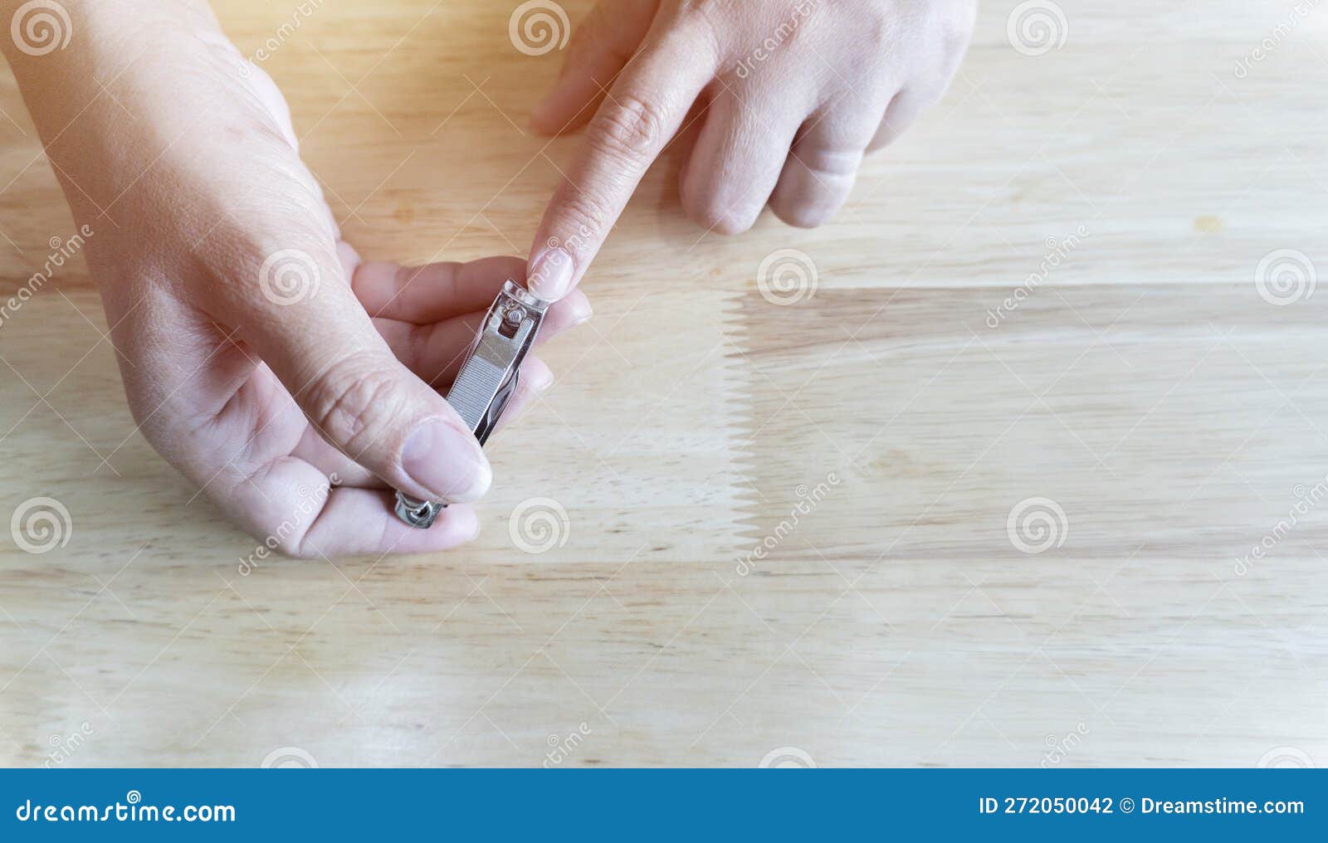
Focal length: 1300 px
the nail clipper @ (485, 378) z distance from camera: 28.7 cm
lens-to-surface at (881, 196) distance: 34.1 cm
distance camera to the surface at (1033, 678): 32.2 cm
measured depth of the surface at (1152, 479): 33.2 cm
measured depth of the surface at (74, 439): 32.9 cm
